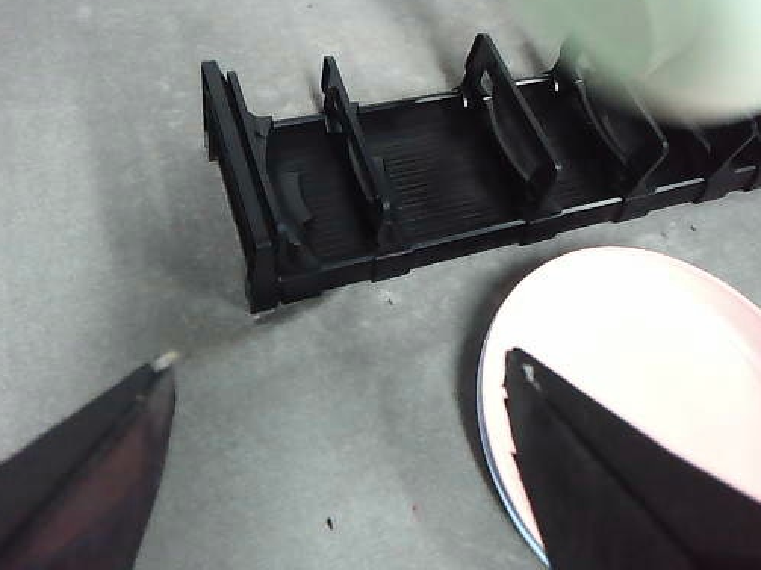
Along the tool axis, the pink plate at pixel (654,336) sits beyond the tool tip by 25 cm.
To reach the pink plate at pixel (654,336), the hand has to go right.
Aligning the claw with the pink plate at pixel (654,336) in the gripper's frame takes 19 cm right and 14 cm down.
